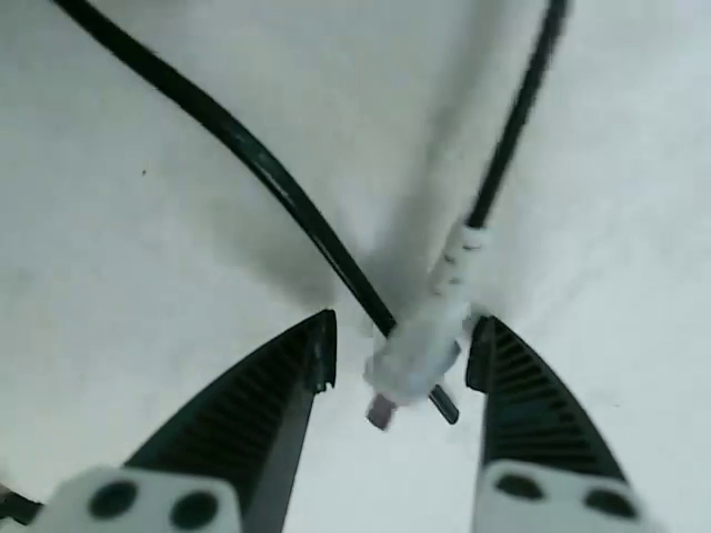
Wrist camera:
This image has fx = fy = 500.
Estimate the camera's range to pixel (x=267, y=212). Tell me briefly.
Answer:
Depth: 117 millimeters.
is the camera less than 45 millimeters away from pixel (x=33, y=111)
Answer:
No.
For this photo, is pixel (x=431, y=435) or pixel (x=467, y=217) closer to the camera? Tell me briefly.
Answer:
Pixel (x=467, y=217) is nearer.
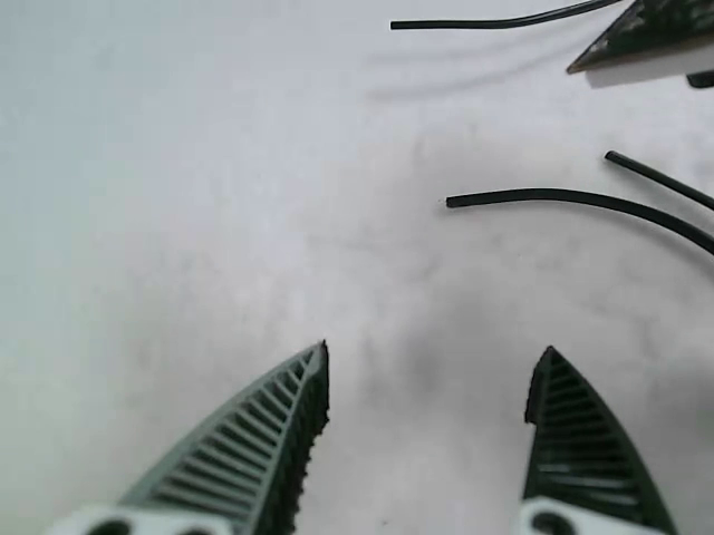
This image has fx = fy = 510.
Estimate the camera's range to pixel (x=366, y=88). Tell me briefly.
Answer:
Depth: 196 millimeters.
is the camera less than 100 millimeters away from pixel (x=94, y=178)
Answer:
No.
For this photo, is pixel (x=700, y=181) or pixel (x=25, y=232) closer to the camera? Tell me briefly.
Answer:
Pixel (x=700, y=181) is nearer.
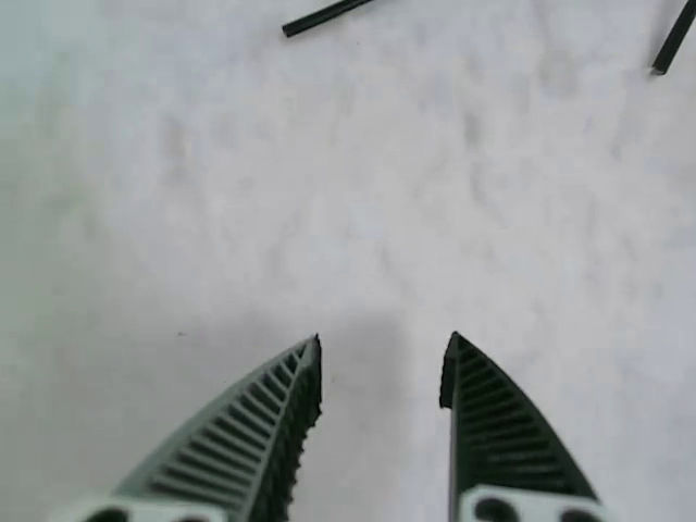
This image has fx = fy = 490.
Estimate the camera's range to pixel (x=153, y=485). Tell me briefly.
Answer:
Depth: 82 millimeters.
is the camera less than 70 millimeters away from pixel (x=41, y=17)
Answer:
No.
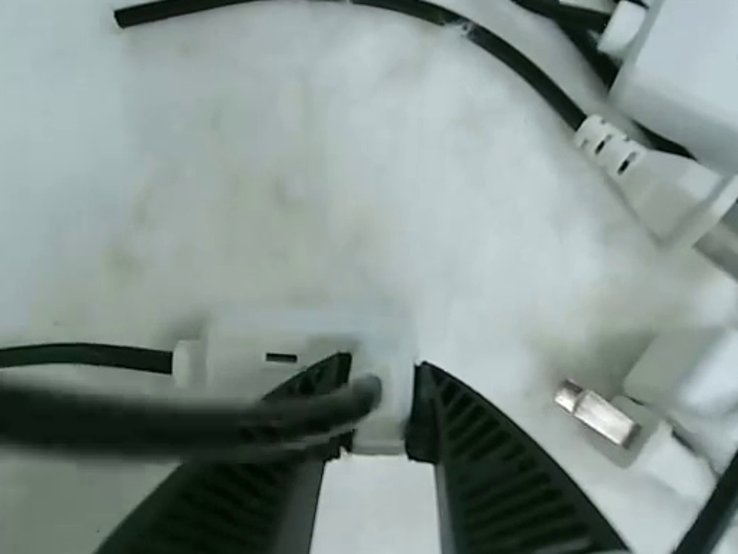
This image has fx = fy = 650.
Estimate the camera's range to pixel (x=537, y=146). Tell me briefly.
Answer:
Depth: 151 millimeters.
is the camera less than 80 millimeters away from pixel (x=432, y=148)
Answer:
No.
